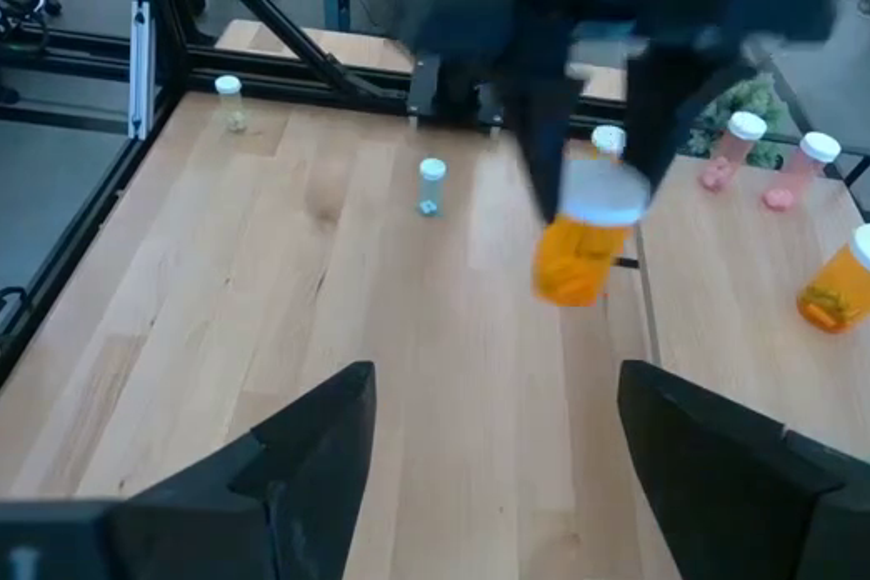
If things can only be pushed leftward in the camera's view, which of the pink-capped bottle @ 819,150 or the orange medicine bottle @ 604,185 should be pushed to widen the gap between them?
the orange medicine bottle
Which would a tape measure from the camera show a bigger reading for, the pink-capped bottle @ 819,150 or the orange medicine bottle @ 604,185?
the pink-capped bottle
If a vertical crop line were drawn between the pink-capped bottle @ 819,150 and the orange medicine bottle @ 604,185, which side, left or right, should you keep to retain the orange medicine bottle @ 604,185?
left
